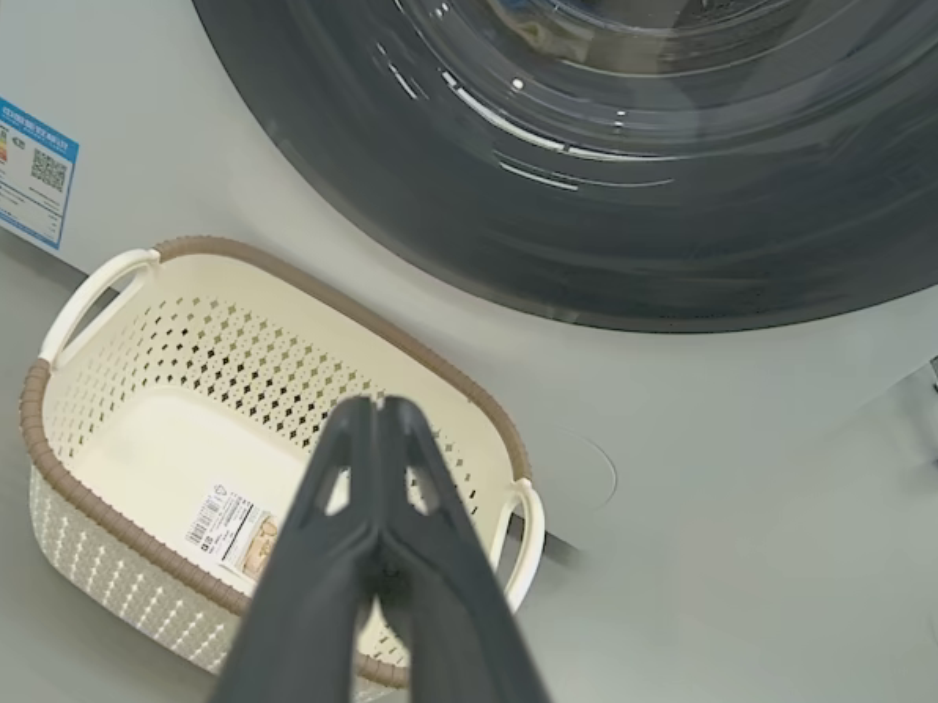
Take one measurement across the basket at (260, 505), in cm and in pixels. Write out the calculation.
Physical span: about 24.5 cm
Endpoints: (173, 651), (376, 314)
Span in pixels = sqrt((376 - 173)^2 + (651 - 314)^2) = 393 px
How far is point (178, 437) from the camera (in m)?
0.570
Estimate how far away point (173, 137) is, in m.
0.493
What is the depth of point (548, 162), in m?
0.422
